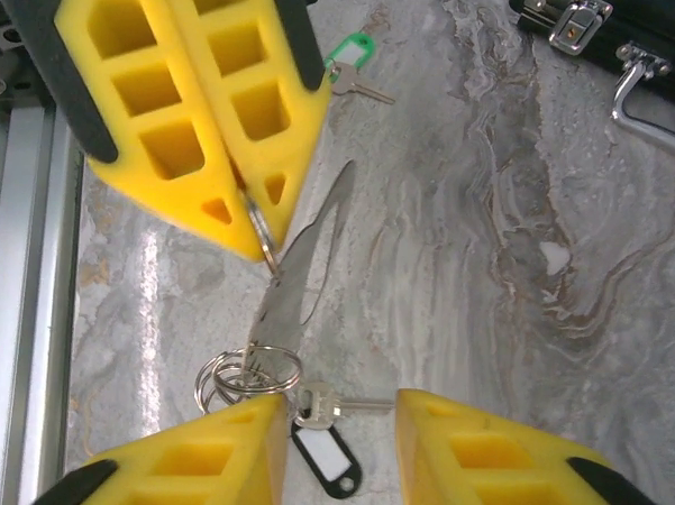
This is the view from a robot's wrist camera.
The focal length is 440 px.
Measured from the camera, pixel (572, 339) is 256 millimetres away.
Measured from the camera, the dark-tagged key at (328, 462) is 230 millimetres away.
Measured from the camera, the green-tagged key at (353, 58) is 317 millimetres away.
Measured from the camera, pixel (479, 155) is 295 millimetres away.
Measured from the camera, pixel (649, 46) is 284 millimetres away.
